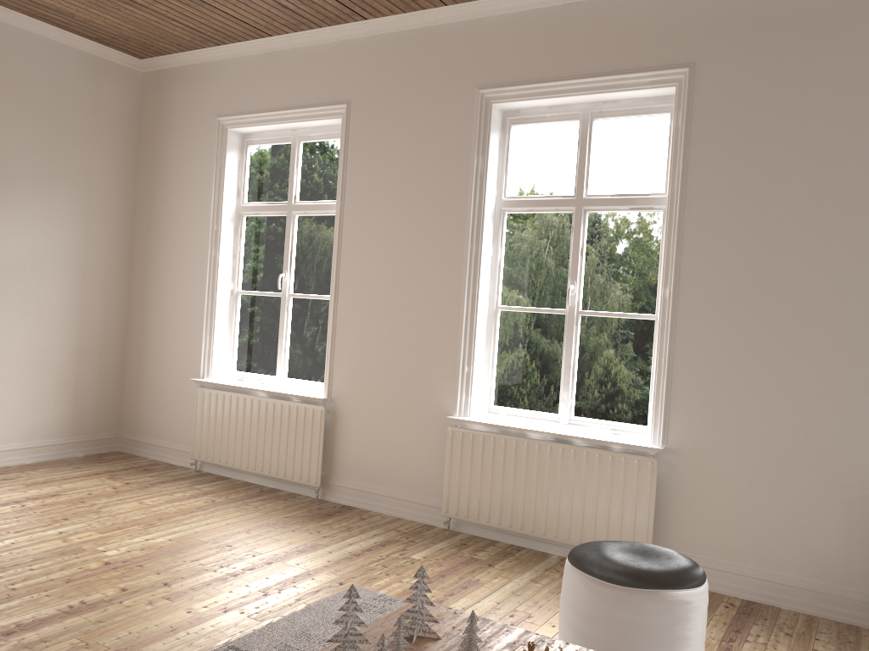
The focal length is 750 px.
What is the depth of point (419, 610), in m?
2.181
